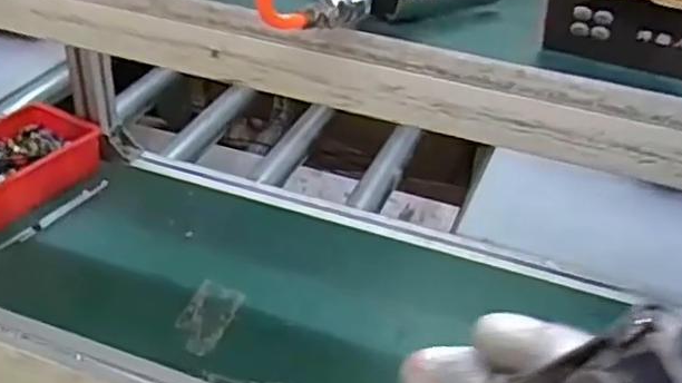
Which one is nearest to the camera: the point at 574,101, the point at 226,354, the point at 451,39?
the point at 574,101

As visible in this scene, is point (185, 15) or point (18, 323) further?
point (18, 323)

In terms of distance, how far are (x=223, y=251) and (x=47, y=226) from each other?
8.91 inches

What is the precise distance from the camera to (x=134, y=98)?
1.289 metres

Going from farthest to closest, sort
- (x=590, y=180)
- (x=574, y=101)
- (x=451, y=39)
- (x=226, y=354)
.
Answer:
(x=590, y=180) → (x=226, y=354) → (x=451, y=39) → (x=574, y=101)

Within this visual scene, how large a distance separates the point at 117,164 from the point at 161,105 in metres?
0.876

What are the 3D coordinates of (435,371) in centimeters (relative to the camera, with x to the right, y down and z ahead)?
(3.1, 5.9, 25.0)

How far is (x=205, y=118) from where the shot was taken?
4.088 feet

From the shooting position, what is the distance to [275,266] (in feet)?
3.049

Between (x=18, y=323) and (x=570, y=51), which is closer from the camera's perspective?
(x=570, y=51)

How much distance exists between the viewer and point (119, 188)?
1.031 m

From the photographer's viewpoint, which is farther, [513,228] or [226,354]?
[513,228]

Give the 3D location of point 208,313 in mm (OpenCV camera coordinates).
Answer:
(-145, 134, 839)

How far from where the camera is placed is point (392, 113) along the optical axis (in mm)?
521

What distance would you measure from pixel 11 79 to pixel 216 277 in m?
0.608

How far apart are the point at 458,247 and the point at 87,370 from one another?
1.515 ft

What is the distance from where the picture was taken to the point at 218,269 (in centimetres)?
90.0

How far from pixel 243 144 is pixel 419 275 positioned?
1025 millimetres

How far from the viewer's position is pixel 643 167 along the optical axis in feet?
1.551

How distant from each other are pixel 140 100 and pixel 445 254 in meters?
0.619

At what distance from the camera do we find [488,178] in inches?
41.03

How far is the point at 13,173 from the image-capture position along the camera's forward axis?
976mm

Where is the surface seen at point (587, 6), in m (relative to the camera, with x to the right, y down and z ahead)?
(0.143, -0.108, 0.455)
